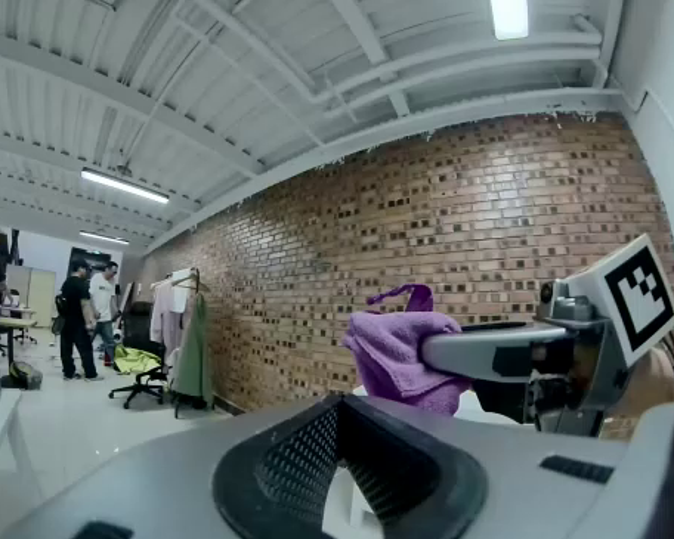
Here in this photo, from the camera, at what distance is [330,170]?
1.870 meters

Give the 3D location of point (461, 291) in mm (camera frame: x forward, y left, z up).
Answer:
(1147, -699, -116)

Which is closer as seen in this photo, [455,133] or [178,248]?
[455,133]

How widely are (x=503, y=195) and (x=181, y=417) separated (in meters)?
3.188

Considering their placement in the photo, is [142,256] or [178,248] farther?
[142,256]

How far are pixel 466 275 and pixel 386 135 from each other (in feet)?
4.008

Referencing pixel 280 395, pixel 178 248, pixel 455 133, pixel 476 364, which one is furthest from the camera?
pixel 178 248

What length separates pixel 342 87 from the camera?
1304 millimetres

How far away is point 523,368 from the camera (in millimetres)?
99

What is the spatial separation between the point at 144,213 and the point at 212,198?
182.7 cm

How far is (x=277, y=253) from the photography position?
6.547ft

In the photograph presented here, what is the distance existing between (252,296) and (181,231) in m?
2.585

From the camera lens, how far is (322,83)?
4.445 ft

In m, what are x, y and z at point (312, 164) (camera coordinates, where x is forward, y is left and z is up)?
(1.999, 0.227, 0.983)

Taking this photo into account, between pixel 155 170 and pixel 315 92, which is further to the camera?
pixel 155 170

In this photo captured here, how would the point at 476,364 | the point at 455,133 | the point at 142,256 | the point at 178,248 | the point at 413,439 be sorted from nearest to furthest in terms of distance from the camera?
the point at 413,439 < the point at 476,364 < the point at 455,133 < the point at 178,248 < the point at 142,256

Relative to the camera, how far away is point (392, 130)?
1568mm

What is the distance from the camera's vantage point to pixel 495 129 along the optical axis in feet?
3.934

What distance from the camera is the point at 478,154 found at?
1.240m

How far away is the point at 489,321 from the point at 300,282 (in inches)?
52.95

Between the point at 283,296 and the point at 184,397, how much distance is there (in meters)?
1.689

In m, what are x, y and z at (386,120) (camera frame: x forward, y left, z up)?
(1.662, -0.400, 1.242)

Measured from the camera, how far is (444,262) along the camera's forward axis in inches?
48.59
